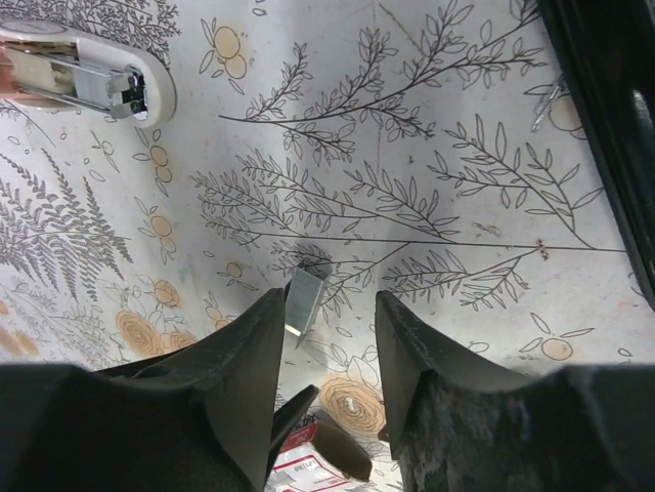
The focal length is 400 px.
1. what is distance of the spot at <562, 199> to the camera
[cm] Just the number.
11.1
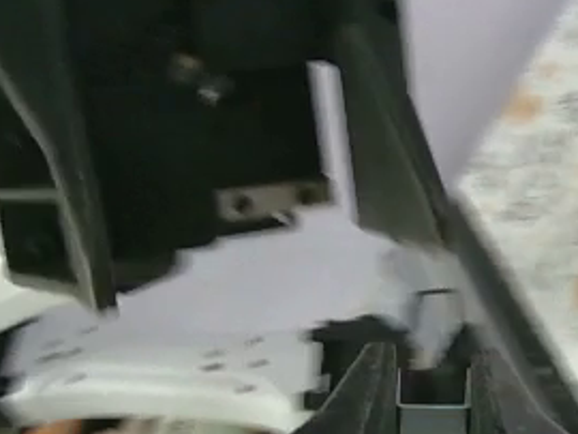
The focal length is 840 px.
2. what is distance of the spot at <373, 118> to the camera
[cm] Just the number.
21.6
